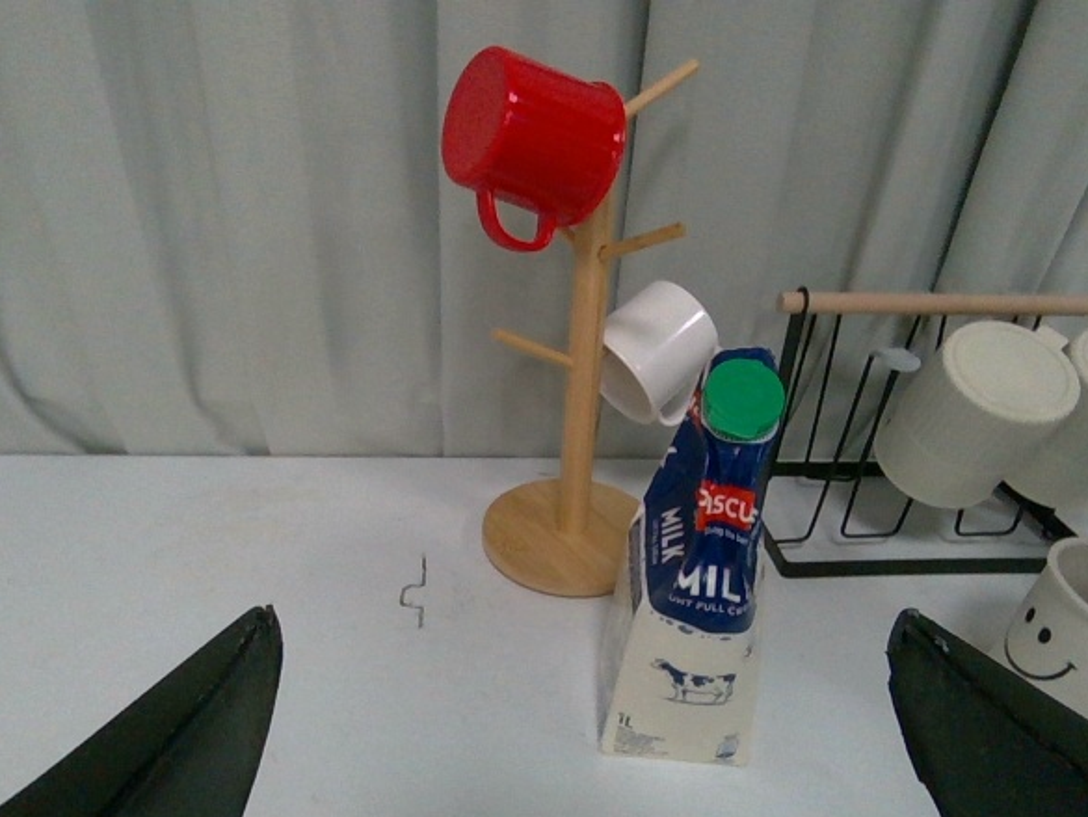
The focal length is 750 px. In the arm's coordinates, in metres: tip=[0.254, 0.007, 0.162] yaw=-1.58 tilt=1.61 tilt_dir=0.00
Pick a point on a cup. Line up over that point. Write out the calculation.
Cup: pixel (534, 134)
Going straight down, the gripper lands: below the image
Offset right in the image ≈ 0.003 m
Offset up in the image ≈ 0.285 m
Image right, in the arm's axes = (cos(yaw), sin(yaw)) = (cos(-1.58), sin(-1.58)) = (-0.009, -1.000)
Image up, in the arm's axes = (-sin(yaw), cos(yaw)) = (1.000, -0.009)
Move = offset right × image right + offset up × image up = 0.003 × (-0.009, -1.000) + 0.285 × (1.000, -0.009) = (0.285, -0.006) m
New position = tip + move = (0.254, 0.007) + (0.285, -0.006) = (0.539, 0.001) m
Distance to move = √(0.285² + (-0.006)²) = 0.285 m
Lined up to begin with (within 0.02 m)? 0.285 ≥ 0.02, so no
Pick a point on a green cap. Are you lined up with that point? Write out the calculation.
Green cap: pixel (741, 391)
Going straight down, the gripper lands: below the image
Offset right in the image ≈ 0.080 m
Offset up in the image ≈ 0.175 m
Image right, in the arm's axes = (cos(yaw), sin(yaw)) = (cos(-1.58), sin(-1.58)) = (-0.009, -1.000)
Image up, in the arm's axes = (-sin(yaw), cos(yaw)) = (1.000, -0.009)
Move = offset right × image right + offset up × image up = 0.080 × (-0.009, -1.000) + 0.175 × (1.000, -0.009) = (0.174, -0.082) m
New position = tip + move = (0.254, 0.007) + (0.174, -0.082) = (0.428, -0.075) m
Distance to move = √(0.174² + (-0.082)²) = 0.192 m
Lined up (within 0.02 m)? 0.192 ≥ 0.02, so no
